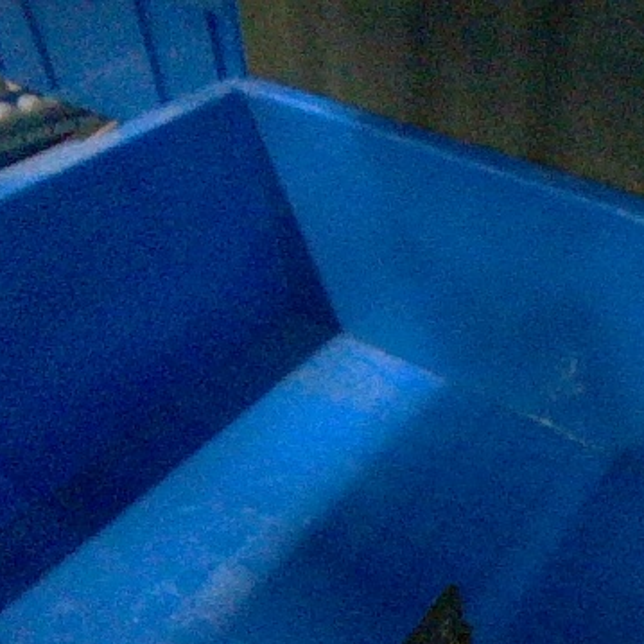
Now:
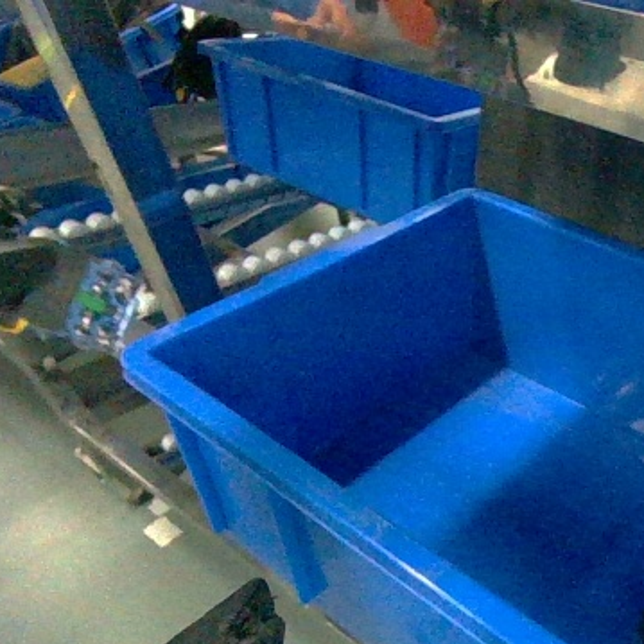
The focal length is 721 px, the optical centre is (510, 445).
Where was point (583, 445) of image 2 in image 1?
[443, 436]
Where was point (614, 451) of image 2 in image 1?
[485, 439]
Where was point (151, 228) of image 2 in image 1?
out of view
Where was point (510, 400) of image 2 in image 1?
[341, 380]
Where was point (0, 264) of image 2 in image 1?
moved
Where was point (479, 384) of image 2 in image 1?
[301, 360]
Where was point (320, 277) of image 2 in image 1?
out of view
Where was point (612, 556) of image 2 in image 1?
[481, 605]
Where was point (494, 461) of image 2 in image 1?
[314, 474]
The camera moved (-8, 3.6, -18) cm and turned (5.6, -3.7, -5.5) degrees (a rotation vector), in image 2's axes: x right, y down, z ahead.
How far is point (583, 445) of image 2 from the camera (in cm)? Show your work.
Match in image 1: (443, 436)
Lens distortion: small
Corrected for the turn = (443, 436) rotated by (-5.6, 3.7, 5.5) degrees = (487, 502)
Disparity in x = 487 - 583 = -96 px
Pixels from centre = 487 - 510 = -23 px
Depth = (focal length * move right - pixels from centre * move ahead) / disparity = (721 * (-8) - (-23) * (-18)) / (-96) = (-5768 - 414) / (-96) = -6182 / (-96) = 64.4 cm
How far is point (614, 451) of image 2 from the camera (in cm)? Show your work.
Match in image 1: (485, 439)
Lens distortion: small
Corrected for the turn = (485, 439) rotated by (-5.6, 3.7, 5.5) degrees = (529, 509)
Disparity in x = 529 - 614 = -85 px
Pixels from centre = 529 - 510 = 19 px
Depth = (focal length * move right - pixels from centre * move ahead) / disparity = (721 * (-8) - 19 * (-18)) / (-85) = (-5768 - (-342)) / (-85) = -5426 / (-85) = 63.8 cm
